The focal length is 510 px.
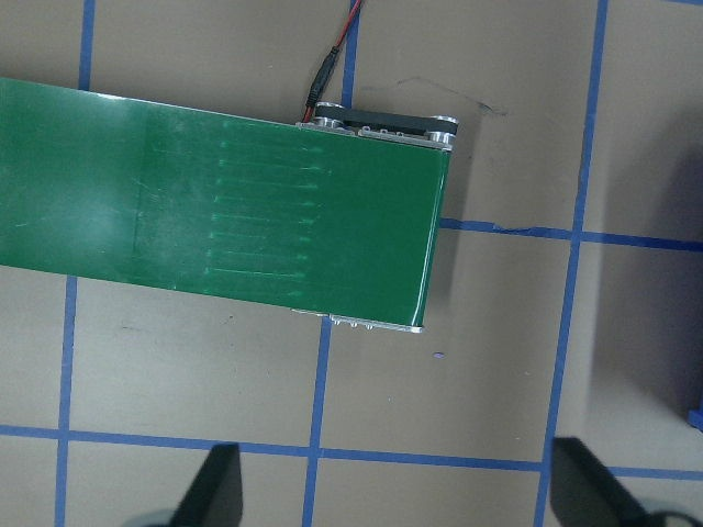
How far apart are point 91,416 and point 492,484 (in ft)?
1.337

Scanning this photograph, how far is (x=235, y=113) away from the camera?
1.563 feet

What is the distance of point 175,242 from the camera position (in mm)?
417

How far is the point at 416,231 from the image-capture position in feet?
1.404

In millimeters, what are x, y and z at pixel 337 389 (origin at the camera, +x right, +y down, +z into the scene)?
(-20, 128, 505)

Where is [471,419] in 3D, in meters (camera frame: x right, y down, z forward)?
(0.115, 0.162, 0.516)

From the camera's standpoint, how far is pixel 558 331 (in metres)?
0.513

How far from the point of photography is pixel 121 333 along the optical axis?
0.489 meters

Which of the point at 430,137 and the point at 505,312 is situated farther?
the point at 505,312

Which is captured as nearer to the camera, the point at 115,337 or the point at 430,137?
the point at 430,137

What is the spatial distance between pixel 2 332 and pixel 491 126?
50.8 centimetres

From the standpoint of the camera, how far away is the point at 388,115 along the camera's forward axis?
0.426m

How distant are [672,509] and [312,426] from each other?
1.298 feet

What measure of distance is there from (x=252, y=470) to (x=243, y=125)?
0.334 meters

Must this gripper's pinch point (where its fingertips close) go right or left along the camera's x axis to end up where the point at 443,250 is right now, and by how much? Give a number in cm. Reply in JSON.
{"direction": "right", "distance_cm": 7.3}

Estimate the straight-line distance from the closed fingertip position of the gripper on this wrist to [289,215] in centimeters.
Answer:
28.7

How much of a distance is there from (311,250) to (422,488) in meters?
0.280

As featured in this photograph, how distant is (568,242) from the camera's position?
505 mm

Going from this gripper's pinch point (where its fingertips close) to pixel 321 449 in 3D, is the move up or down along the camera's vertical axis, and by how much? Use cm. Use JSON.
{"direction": "down", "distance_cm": 13.0}

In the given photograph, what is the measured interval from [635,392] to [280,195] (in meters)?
0.412

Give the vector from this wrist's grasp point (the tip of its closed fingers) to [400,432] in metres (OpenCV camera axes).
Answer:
(0.032, 0.114, 0.353)

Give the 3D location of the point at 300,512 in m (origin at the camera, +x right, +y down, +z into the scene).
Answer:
(-0.059, 0.256, 0.514)

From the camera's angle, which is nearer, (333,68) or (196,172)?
(196,172)

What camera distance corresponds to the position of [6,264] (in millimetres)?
412

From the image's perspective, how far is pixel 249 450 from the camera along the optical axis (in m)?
0.506
